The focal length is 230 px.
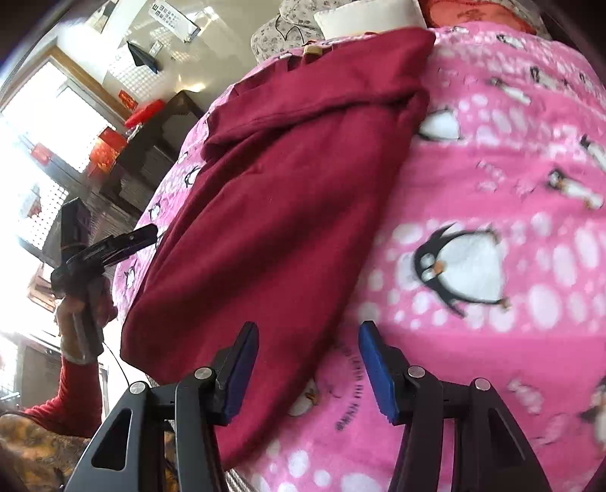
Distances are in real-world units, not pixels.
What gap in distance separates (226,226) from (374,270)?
0.373 feet

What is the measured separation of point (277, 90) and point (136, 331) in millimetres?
328

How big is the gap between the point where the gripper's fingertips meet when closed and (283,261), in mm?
45

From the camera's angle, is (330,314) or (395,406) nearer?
(395,406)

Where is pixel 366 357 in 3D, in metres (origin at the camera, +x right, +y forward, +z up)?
(0.027, 0.093, -0.038)

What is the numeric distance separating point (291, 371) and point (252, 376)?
0.027 metres

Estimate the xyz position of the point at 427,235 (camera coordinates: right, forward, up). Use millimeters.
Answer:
(63, 109, 17)

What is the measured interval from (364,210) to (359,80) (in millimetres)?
149

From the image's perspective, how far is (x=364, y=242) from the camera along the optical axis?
4.82 inches

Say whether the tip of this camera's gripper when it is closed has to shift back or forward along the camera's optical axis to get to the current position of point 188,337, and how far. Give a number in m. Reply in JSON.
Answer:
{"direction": "forward", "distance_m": 0.023}

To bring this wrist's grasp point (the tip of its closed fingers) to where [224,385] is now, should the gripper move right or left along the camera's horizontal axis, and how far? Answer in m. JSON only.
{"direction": "left", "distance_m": 0.028}

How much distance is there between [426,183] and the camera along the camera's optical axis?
12.1cm

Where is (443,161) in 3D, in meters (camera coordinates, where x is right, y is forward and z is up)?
(0.090, 0.120, 0.069)

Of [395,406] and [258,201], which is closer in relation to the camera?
[395,406]

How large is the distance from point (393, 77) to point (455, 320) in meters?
0.192

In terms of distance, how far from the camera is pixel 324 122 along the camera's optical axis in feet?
0.622

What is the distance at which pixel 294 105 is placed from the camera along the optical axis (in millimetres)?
218

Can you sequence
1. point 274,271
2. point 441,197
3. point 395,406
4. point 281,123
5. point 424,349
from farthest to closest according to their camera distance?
1. point 281,123
2. point 274,271
3. point 441,197
4. point 424,349
5. point 395,406

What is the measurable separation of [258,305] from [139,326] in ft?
0.338

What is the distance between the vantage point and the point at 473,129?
11.5 cm

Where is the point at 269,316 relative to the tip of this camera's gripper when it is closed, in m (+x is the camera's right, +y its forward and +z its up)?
(-0.021, 0.003, 0.009)

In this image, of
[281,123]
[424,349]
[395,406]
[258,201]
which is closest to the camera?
[395,406]

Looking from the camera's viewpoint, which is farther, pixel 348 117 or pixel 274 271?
pixel 348 117

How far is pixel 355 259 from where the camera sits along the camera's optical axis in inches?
4.75

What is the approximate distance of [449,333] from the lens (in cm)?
8.5

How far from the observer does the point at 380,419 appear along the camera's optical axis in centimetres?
8.4

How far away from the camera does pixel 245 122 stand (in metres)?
0.271
